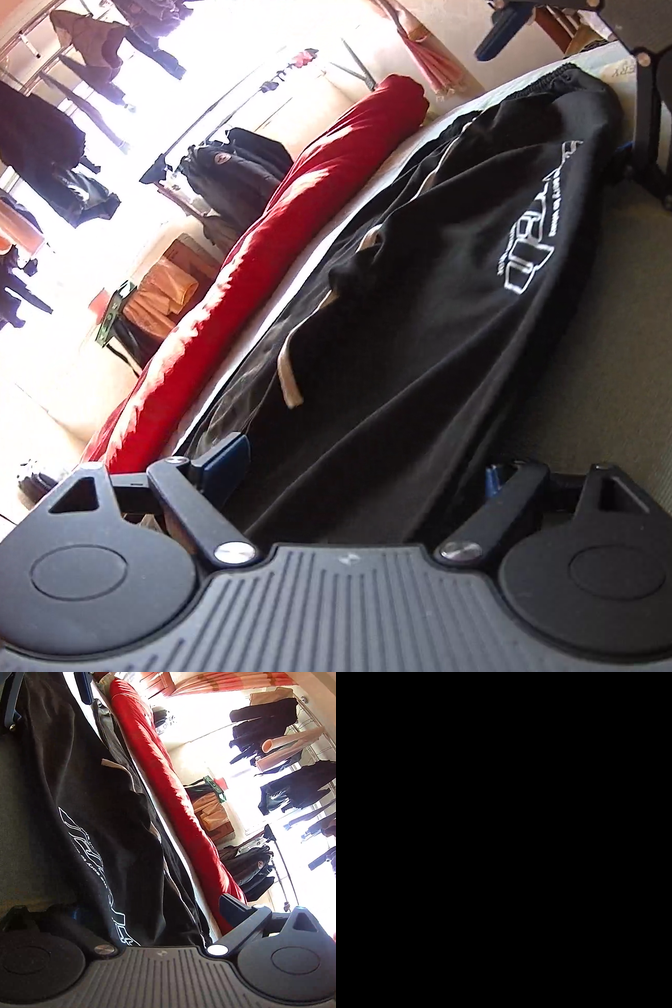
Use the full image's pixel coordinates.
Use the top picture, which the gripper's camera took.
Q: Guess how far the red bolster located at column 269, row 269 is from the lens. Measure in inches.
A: 29 in
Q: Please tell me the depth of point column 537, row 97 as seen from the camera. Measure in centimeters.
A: 27 cm
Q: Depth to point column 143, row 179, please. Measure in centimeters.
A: 159 cm
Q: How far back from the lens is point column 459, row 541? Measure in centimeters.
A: 6 cm
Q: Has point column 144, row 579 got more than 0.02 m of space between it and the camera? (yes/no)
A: yes
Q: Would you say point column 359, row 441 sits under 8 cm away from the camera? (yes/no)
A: no
